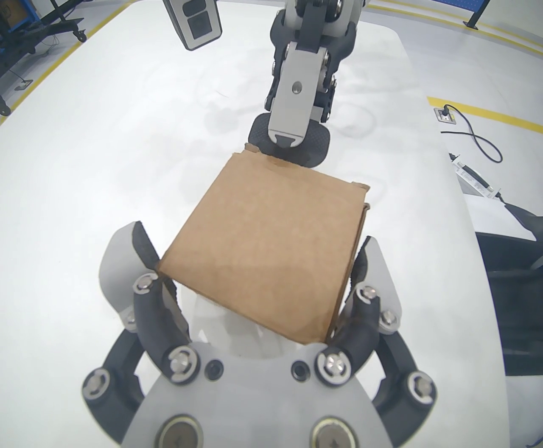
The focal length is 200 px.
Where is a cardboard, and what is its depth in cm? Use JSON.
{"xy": [268, 245], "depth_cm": 9.7}
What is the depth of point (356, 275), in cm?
9.8
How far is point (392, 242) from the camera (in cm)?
19.2
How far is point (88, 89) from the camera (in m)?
0.269
